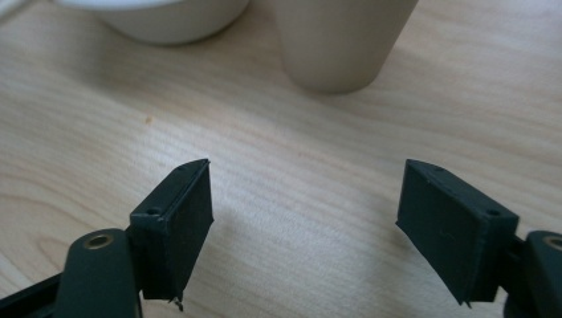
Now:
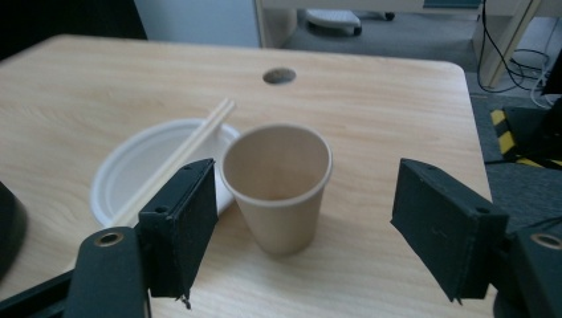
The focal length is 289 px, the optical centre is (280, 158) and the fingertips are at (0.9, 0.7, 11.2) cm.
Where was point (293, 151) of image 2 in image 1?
out of view
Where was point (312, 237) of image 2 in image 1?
[374, 76]
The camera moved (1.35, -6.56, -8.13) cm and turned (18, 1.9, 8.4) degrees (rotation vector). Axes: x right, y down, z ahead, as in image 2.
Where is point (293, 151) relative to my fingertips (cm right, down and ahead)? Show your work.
Match in image 1: out of view, so can't triangulate
Depth ~ 22.1 cm
Right of the camera = (x - centre x) * depth / focal length = (293 - 280) * 22.1 / 289 = 1.0 cm
Down from the camera = (y - centre y) * depth / focal length = (151 - 158) * 22.1 / 289 = -0.5 cm
From the fingertips = (right, down, depth) - fingertips = (1.0, -0.5, 22.1) - (0.9, 0.7, 11.2) = (0.1, -1.2, 10.9) cm
Between the fingers? no
